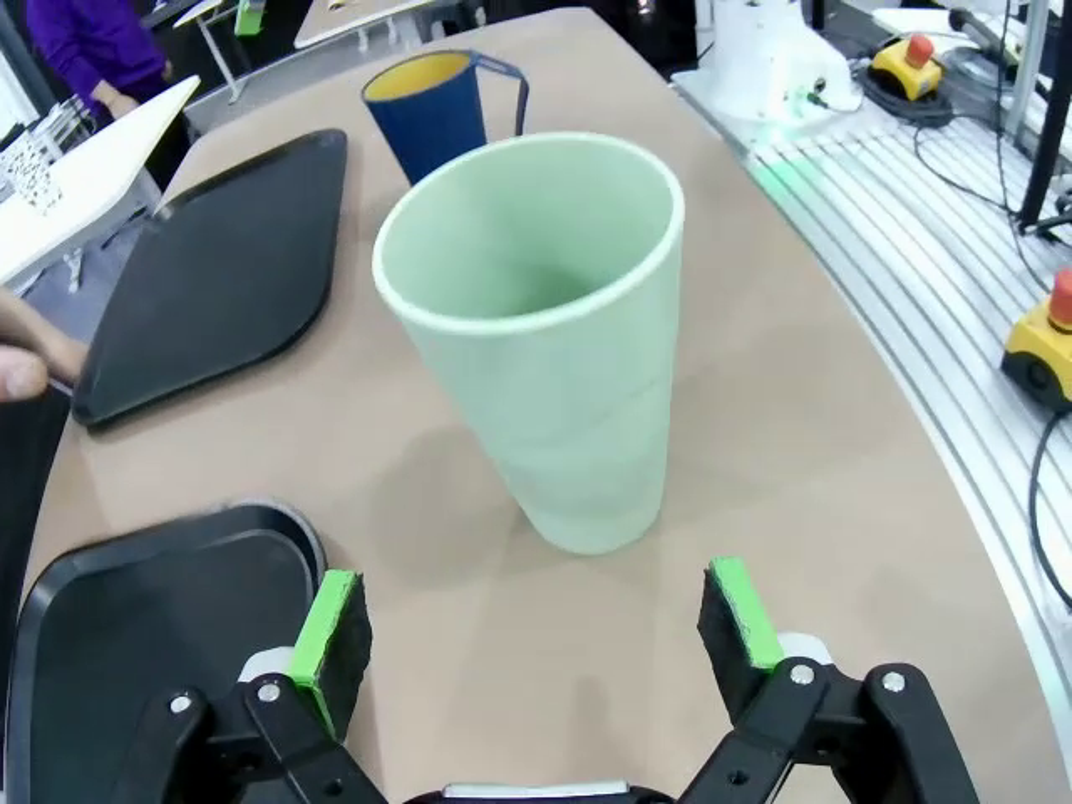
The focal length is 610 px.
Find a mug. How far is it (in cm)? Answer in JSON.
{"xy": [439, 104], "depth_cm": 34.4}
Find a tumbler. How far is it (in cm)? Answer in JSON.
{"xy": [536, 335], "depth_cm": 13.6}
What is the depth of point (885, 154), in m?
0.608
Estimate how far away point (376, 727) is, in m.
0.238
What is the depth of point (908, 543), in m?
0.235
